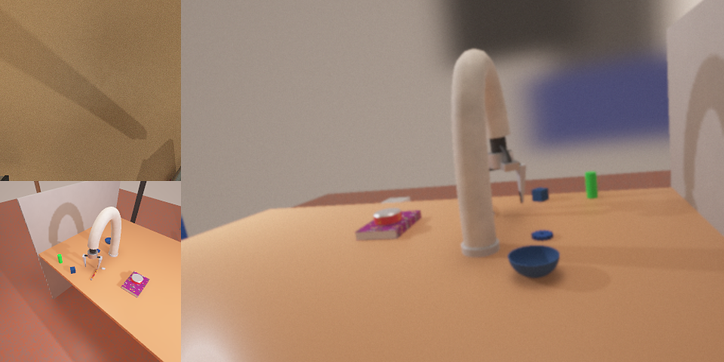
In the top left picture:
what depth is the spot at pixel 78,38 at
Tell me briefly.

The range from the camera to the spot at pixel 78,38 is 5.5 inches.

How far back from the lens is the spot at pixel 135,128? Tell me briefly.

The camera sees the spot at pixel 135,128 at a depth of 5.7 inches.

What is the depth value of the spot at pixel 80,7? Tell me briefly.

The estimated depth of the spot at pixel 80,7 from the camera is 5.4 inches.

Give the depth of the spot at pixel 14,89 relative to the camera. Tell me briefly.

The camera is separated from the spot at pixel 14,89 by 5.8 inches.

Any idea how far the spot at pixel 22,45 is from the spot at pixel 24,148? Tell me briefly.

distance from the spot at pixel 22,45 to the spot at pixel 24,148 is roughly 2.4 inches

In this picture, how far from the camera is the spot at pixel 24,148? Tell me briefly.

In camera coordinates, the spot at pixel 24,148 has a depth of 5.9 inches.

